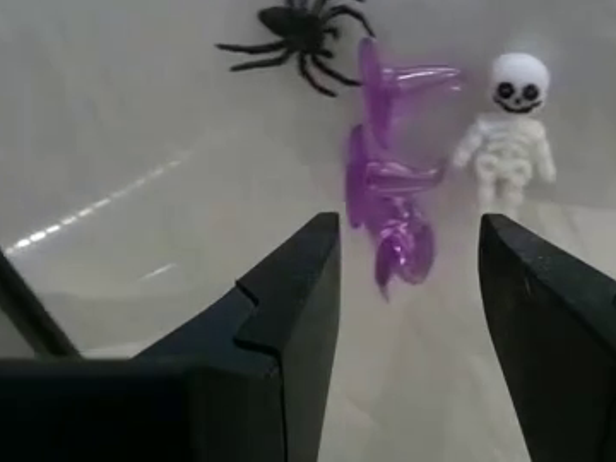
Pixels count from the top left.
**Between the black spider at (295, 23) and the purple trinket at (390, 171), which lies closer to the gripper fingers?**
the purple trinket

